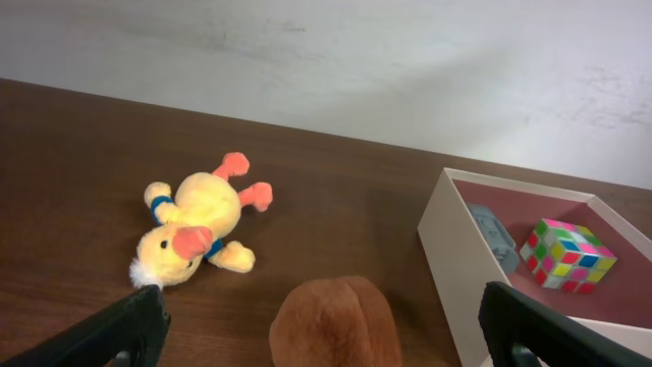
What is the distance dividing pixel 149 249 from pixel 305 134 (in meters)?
0.386

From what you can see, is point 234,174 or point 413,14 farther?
point 413,14

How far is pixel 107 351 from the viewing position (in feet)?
0.230

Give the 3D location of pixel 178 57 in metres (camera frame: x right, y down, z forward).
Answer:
(-0.249, -0.213, 0.551)

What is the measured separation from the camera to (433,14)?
52.7 cm

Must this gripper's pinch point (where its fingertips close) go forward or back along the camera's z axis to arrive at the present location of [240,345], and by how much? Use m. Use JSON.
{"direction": "forward", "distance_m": 0.154}

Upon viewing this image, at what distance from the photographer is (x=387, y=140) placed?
0.639m

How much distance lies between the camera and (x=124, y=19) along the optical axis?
1.708 ft

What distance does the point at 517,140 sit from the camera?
64.5 cm

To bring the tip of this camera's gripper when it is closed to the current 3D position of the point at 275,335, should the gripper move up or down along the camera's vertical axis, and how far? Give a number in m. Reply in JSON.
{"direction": "down", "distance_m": 0.066}

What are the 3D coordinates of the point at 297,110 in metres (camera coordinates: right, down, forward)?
(-0.054, -0.134, 0.604)

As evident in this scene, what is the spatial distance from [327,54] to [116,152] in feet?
1.152

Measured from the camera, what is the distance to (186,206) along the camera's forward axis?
293mm

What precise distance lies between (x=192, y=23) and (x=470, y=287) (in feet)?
1.781

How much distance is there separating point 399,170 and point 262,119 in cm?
26.6

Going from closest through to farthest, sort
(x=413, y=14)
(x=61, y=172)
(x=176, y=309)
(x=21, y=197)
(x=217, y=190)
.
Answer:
(x=176, y=309) < (x=217, y=190) < (x=21, y=197) < (x=61, y=172) < (x=413, y=14)

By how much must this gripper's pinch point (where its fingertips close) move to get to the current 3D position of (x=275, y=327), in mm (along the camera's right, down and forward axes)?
(-34, 62, 126)

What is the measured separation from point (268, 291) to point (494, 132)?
0.542m

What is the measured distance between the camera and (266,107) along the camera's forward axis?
59.9cm

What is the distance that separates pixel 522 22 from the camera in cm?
53.5

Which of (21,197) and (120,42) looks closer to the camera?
(21,197)

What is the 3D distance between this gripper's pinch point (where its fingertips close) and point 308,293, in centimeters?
12.2

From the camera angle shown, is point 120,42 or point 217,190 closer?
point 217,190

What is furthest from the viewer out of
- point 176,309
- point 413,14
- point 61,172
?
point 413,14

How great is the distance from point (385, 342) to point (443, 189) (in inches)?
8.54

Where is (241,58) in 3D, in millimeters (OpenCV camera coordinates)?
(-144, -212, 556)

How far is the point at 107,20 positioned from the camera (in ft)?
1.706
